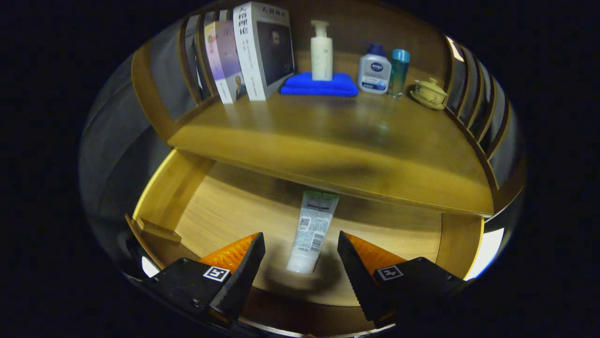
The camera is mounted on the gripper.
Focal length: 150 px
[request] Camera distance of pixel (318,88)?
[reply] approx. 23.3 cm
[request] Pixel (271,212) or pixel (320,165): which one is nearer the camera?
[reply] pixel (320,165)
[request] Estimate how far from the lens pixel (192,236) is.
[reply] approx. 19.8 cm
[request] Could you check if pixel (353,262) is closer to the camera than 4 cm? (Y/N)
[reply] N
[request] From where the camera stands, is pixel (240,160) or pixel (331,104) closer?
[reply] pixel (240,160)
